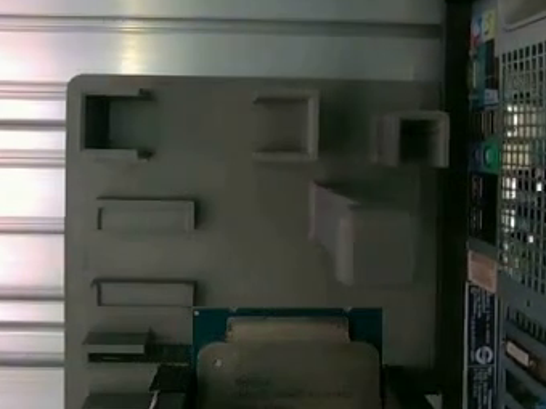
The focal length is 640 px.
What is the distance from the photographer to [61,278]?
371mm

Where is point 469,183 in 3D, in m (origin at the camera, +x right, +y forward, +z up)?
(0.111, 0.362, 0.012)

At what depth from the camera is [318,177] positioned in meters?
0.369

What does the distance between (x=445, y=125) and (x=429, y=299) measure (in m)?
0.107

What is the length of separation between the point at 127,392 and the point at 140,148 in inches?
5.57

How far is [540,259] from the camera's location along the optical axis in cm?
28.4

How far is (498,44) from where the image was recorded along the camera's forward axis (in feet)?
1.045

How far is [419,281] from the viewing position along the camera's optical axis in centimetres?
37.9

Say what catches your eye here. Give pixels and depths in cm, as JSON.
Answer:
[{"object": "grey holder tray", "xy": [219, 170], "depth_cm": 36.5}]

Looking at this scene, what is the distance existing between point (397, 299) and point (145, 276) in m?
0.147

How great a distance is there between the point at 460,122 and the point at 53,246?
0.801 feet

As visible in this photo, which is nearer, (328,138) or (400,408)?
(400,408)

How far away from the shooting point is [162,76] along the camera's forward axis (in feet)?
1.176

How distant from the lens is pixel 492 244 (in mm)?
335

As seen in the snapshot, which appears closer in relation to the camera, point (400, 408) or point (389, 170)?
point (400, 408)

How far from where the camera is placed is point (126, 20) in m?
0.358

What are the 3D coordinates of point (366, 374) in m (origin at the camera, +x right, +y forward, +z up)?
(0.021, 0.147, -0.038)
